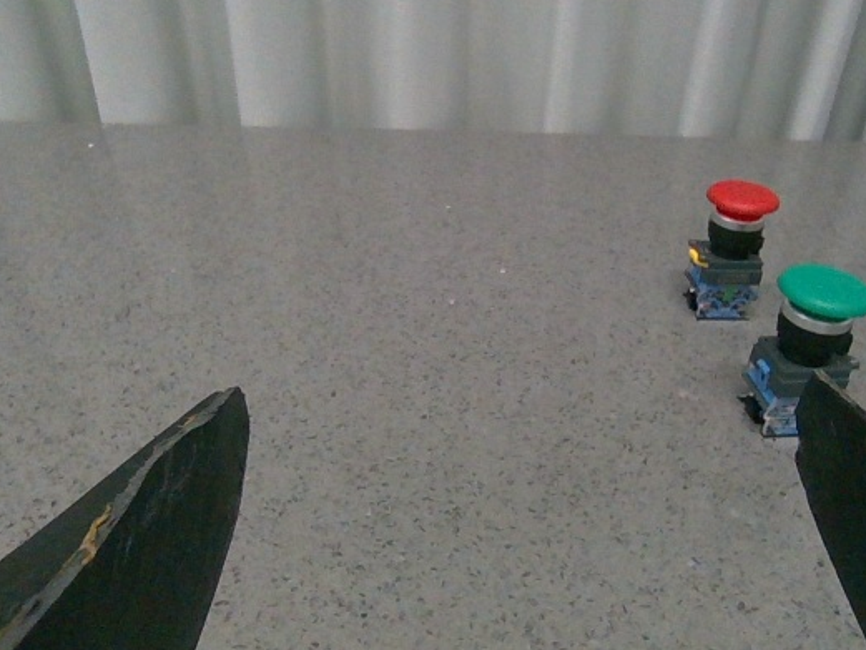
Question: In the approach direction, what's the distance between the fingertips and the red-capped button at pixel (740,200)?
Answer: 24.9 centimetres ahead.

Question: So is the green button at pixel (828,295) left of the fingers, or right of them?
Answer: Hmm, right.

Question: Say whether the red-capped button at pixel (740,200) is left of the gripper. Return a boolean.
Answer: false

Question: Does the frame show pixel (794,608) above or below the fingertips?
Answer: In the frame, pixel (794,608) is below the fingertips.

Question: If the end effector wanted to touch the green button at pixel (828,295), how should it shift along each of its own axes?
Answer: In the end effector's own frame, reaching the green button at pixel (828,295) takes a move of 15.1 centimetres to the right, 8.0 centimetres down and 15.6 centimetres forward.

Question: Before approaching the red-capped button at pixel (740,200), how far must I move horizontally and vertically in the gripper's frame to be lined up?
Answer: It's 14.8 centimetres to the right and 7.9 centimetres down.

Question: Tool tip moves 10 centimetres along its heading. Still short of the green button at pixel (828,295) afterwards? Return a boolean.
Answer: true

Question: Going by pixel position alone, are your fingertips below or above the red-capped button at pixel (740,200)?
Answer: In the picture, the fingertips are below the red-capped button at pixel (740,200).

